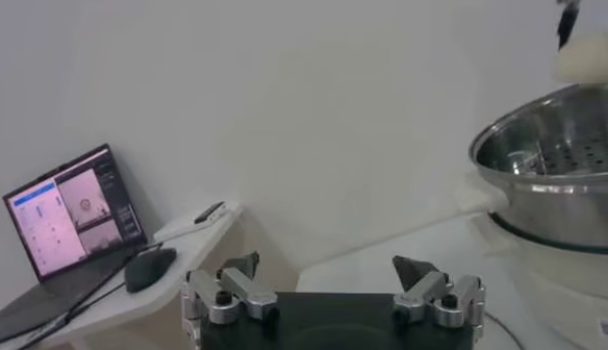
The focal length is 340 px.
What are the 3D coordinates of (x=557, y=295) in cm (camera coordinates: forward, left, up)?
(34.4, -26.4, -12.5)

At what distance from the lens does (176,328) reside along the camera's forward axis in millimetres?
916

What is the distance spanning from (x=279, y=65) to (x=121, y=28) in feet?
1.157

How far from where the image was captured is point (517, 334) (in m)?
0.411

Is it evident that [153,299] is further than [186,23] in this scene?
No

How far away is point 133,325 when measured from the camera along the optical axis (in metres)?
0.940

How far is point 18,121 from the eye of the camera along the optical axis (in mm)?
848

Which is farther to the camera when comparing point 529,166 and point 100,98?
point 100,98

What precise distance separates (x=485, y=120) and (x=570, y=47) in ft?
0.913

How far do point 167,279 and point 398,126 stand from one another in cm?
49.7

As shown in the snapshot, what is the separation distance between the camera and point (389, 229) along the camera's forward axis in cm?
74.4

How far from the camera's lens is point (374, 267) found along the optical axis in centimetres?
67.9

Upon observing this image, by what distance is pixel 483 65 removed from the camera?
61.3cm

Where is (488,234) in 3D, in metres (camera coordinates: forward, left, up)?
(0.376, -0.208, -0.067)

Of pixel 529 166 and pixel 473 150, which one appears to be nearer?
pixel 473 150

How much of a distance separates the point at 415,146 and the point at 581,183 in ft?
1.401

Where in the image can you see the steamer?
(562, 180)

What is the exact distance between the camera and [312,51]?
0.667m
